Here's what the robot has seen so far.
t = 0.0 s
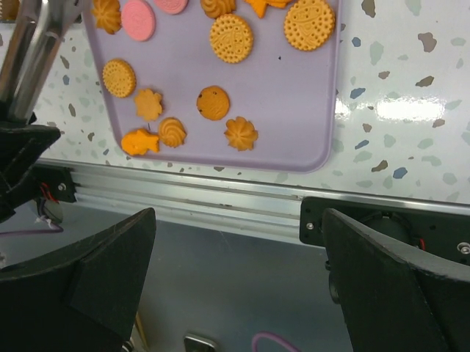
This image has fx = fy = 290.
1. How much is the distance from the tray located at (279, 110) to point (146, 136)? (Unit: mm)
188 mm.
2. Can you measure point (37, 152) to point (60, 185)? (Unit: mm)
268 mm.
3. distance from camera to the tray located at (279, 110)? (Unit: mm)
334 mm.
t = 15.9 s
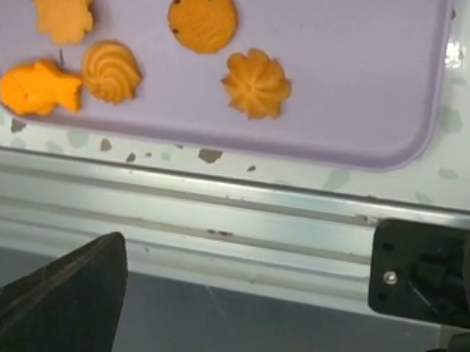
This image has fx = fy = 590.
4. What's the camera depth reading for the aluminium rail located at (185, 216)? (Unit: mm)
426 mm.
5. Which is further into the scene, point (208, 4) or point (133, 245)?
Point (133, 245).
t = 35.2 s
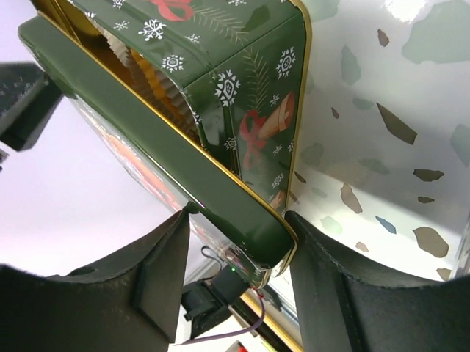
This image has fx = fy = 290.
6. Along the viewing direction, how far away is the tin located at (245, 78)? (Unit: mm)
99 mm.
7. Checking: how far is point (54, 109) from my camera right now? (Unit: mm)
233 mm.
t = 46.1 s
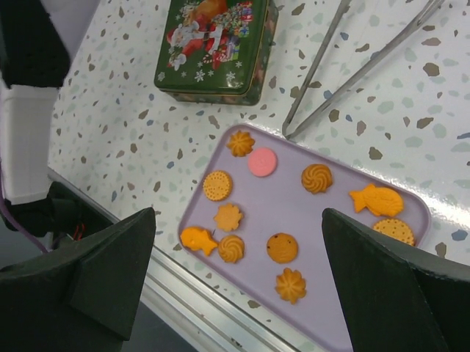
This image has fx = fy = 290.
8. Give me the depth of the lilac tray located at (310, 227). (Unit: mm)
392 mm.
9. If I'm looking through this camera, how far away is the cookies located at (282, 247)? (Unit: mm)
396 mm.
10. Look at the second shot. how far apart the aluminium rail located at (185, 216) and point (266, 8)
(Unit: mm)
162 mm.
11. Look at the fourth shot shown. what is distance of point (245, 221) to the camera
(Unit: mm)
430 mm.
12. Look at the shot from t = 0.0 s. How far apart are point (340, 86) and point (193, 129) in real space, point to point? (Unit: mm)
188 mm.
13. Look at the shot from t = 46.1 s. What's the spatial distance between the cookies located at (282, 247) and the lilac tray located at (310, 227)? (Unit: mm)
47 mm.
